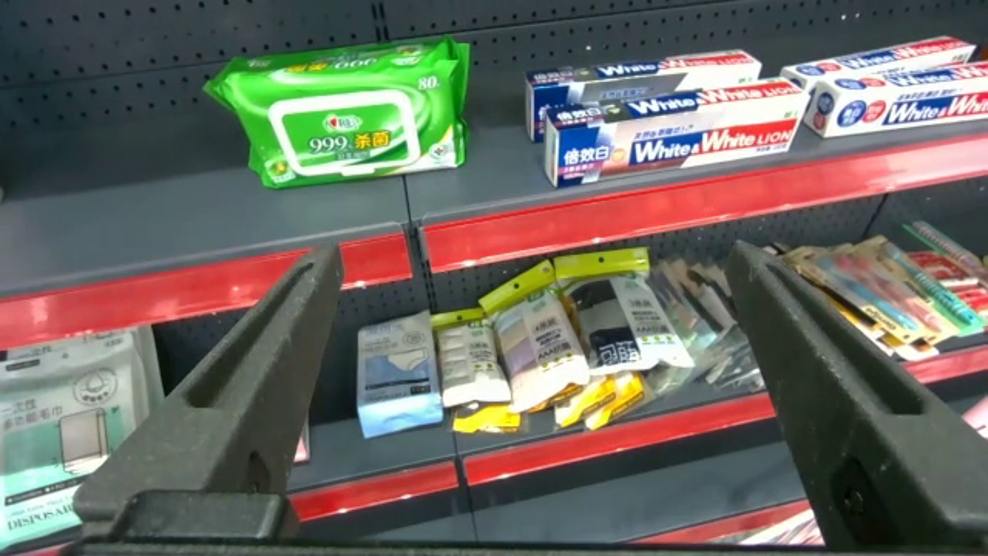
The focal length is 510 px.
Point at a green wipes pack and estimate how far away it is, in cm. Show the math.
Position in the image: (348, 110)
Edges: (242, 125), (463, 101)
Span in the image = sqrt((463 - 242)**2 + (125 - 101)**2) = 222 px
Actual span ~ 18.5 cm
Depth = focal length * actual span / span in the image = 510 * 18.5 / 222 = 42.5 cm
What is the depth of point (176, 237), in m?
0.43
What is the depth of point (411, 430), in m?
0.74
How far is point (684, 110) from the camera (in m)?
0.41
